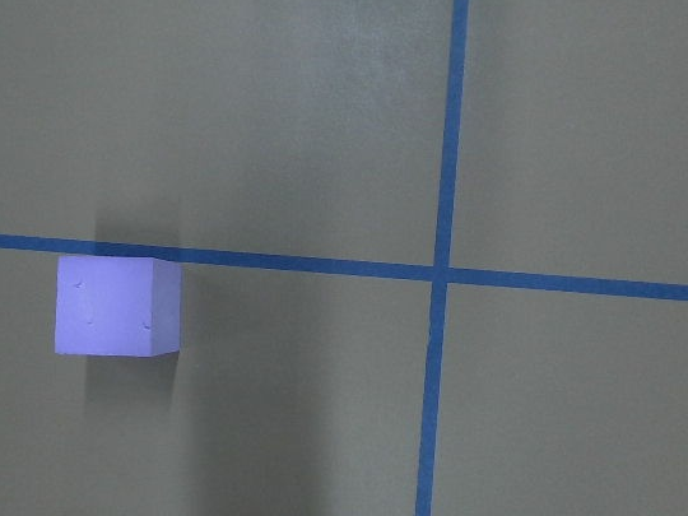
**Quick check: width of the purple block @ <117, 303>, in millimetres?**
77

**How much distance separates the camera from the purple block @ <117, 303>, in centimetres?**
35.8

